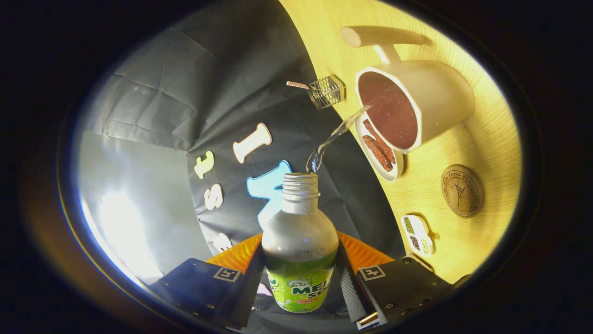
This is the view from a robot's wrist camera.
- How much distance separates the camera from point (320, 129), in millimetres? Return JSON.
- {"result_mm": 687}
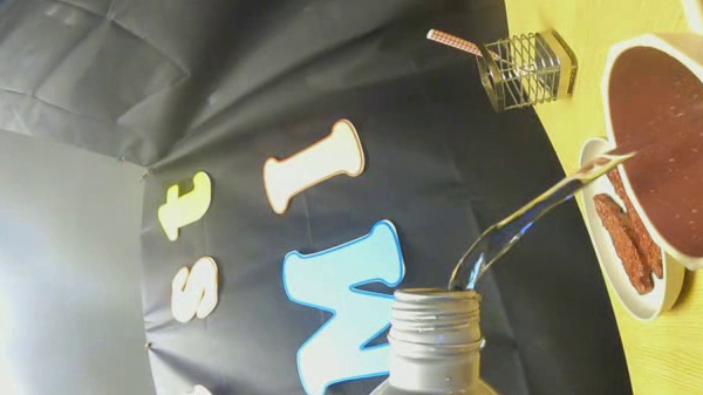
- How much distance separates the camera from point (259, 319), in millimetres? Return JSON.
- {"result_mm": 823}
